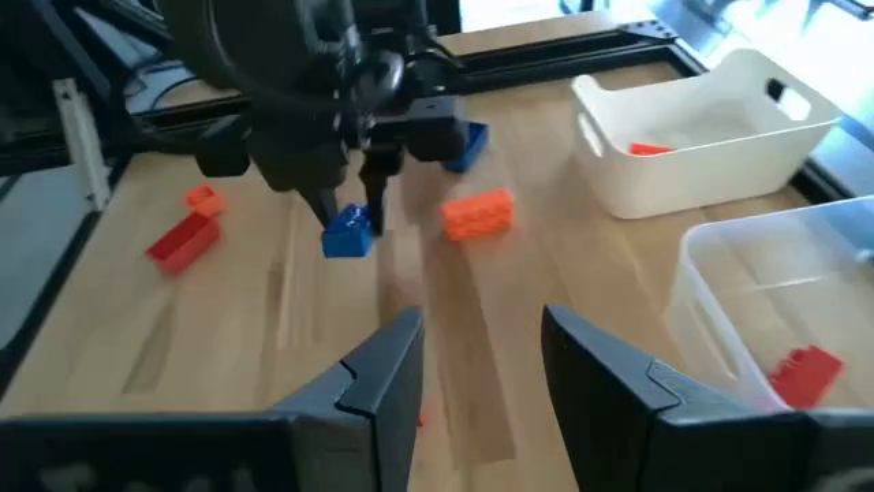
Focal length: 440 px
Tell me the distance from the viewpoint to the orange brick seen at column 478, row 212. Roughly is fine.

41 cm

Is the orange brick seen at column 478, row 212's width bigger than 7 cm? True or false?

false

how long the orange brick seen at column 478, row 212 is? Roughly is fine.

7 cm

